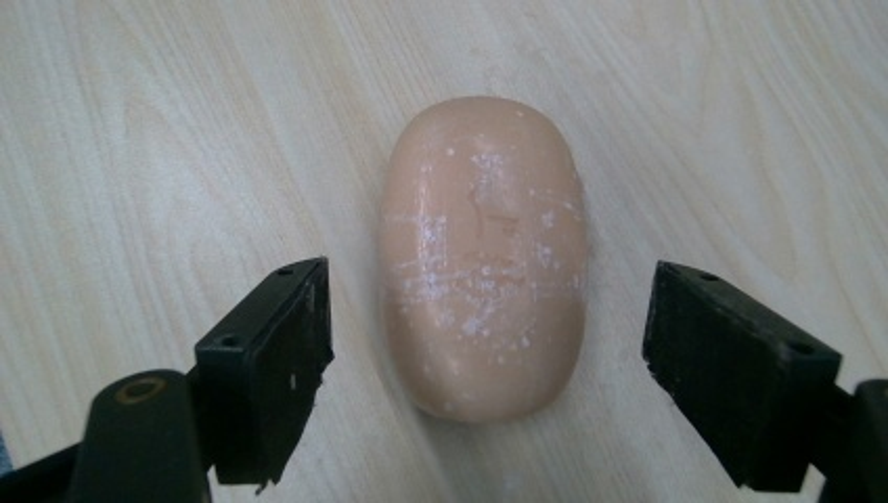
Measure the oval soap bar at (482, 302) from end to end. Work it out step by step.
Actual span ≈ 9.0 cm
Endpoints: (482, 97), (482, 420)
Span in pixels = 420 − 97 = 323 px
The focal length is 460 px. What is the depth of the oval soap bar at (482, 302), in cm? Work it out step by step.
Depth = focal length × actual span / span in pixels = 460 × 9.0 / 323 = 12.8 cm
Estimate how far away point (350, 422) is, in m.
0.138
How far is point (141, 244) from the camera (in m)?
0.141
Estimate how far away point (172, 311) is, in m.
0.139
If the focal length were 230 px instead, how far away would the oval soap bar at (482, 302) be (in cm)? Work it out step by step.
Depth = focal length × actual span / span in pixels = 230 × 9.0 / 323 = 6.4 cm
